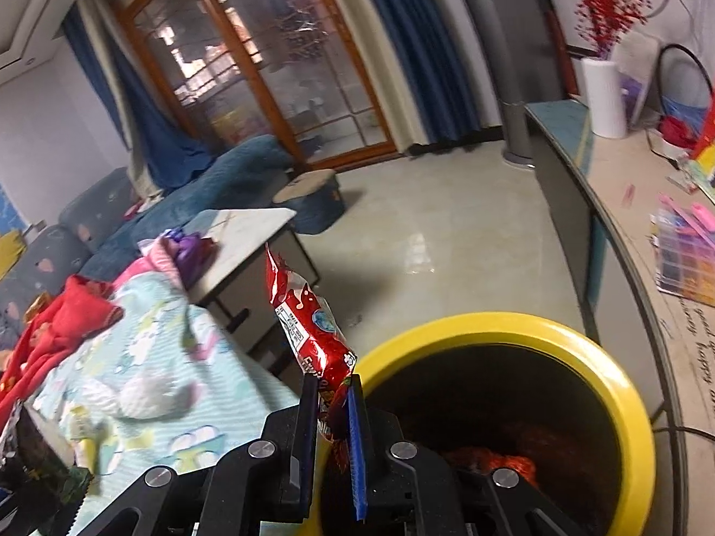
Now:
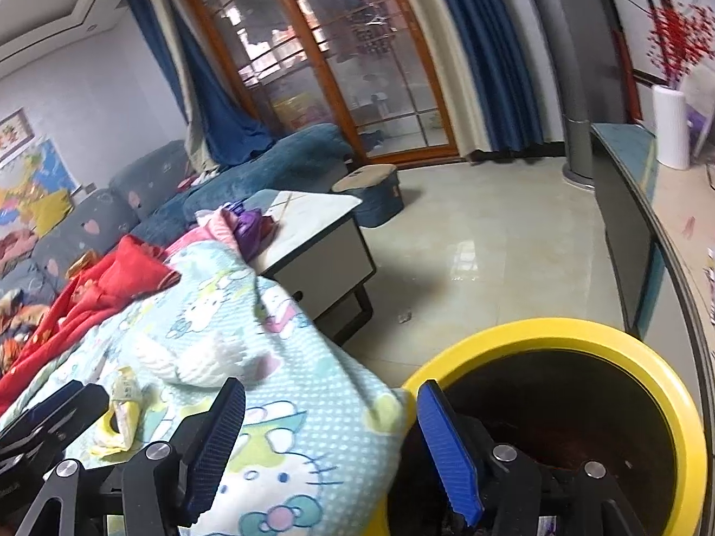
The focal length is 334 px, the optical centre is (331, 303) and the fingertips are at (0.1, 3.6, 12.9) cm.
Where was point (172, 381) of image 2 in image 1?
[117, 416]
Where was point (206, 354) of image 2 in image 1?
[138, 389]
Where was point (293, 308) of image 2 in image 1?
[216, 334]
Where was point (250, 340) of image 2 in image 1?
[179, 370]
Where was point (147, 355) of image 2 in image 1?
[93, 394]
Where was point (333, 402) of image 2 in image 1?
[248, 423]
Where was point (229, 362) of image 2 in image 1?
[158, 394]
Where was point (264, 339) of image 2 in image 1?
[190, 368]
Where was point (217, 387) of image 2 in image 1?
[152, 418]
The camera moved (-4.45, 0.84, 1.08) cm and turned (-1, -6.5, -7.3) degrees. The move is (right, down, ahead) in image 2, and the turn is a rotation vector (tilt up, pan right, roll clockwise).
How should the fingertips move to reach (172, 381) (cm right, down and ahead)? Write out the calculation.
Same point in image 1: (117, 416)
Lens distortion: too large to triangulate
Estimated depth: about 28.2 cm
Right of the camera: about -14.9 cm
Down from the camera: about 7.3 cm
Offset = (right, down, depth) - fingertips = (-14.9, 7.3, 28.2) - (0.1, 3.6, 12.9) = (-15.0, 3.7, 15.3) cm
Between the fingers? no
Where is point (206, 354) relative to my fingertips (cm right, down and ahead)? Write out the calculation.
Same point in image 1: (138, 389)
Lens distortion: too large to triangulate
Estimated depth: about 24.9 cm
Right of the camera: about -9.9 cm
Down from the camera: about 4.0 cm
Offset = (right, down, depth) - fingertips = (-9.9, 4.0, 24.9) - (0.1, 3.6, 12.9) = (-10.0, 0.4, 12.0) cm
Between the fingers? no
